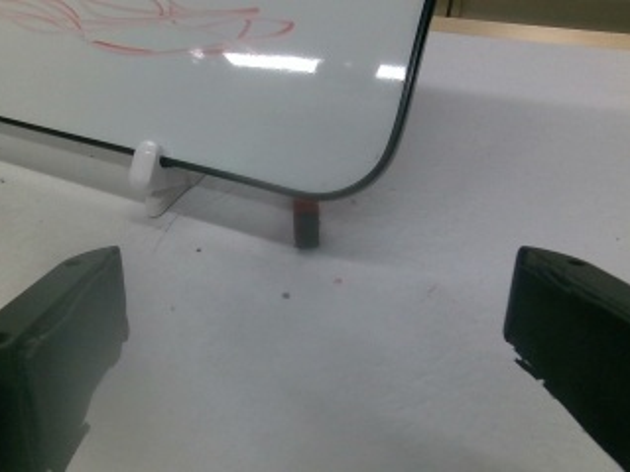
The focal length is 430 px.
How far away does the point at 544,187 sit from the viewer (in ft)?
0.72

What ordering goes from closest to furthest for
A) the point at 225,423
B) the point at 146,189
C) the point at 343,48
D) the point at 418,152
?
the point at 225,423 → the point at 343,48 → the point at 146,189 → the point at 418,152

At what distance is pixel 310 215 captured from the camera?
181mm

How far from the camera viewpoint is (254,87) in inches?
6.94

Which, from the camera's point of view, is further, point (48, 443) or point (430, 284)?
point (430, 284)

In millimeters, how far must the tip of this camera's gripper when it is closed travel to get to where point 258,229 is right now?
87

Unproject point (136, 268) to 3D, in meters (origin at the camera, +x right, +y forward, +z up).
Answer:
(-0.077, 0.178, -0.014)

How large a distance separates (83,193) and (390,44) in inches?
6.48

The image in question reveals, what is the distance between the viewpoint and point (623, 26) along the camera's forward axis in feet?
4.04

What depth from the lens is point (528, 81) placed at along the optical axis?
0.29 metres

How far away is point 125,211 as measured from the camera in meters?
0.20

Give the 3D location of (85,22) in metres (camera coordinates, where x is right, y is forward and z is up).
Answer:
(-0.112, 0.199, 0.105)

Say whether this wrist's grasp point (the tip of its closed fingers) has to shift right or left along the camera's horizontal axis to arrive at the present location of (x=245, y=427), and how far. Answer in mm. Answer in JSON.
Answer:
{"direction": "left", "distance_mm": 21}

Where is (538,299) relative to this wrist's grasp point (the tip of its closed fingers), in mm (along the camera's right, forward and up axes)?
(46, -24, -6)

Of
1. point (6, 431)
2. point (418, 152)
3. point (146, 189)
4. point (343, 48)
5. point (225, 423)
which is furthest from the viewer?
point (418, 152)

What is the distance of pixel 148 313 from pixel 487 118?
218mm

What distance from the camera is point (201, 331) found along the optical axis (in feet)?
0.52

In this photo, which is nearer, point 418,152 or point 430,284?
point 430,284

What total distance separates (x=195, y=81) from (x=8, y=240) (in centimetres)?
11.6

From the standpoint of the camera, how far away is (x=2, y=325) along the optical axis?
0.196 feet

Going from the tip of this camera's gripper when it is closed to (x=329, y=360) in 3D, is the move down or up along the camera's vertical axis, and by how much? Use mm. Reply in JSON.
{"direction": "down", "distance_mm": 37}

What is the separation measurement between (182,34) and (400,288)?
14.5 centimetres

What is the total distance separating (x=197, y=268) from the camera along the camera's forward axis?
0.585ft

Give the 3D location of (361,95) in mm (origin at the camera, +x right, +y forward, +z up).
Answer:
(17, 165, 54)

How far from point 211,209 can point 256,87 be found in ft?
0.20

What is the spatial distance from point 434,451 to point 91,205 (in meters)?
0.18

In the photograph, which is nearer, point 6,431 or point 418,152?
point 6,431
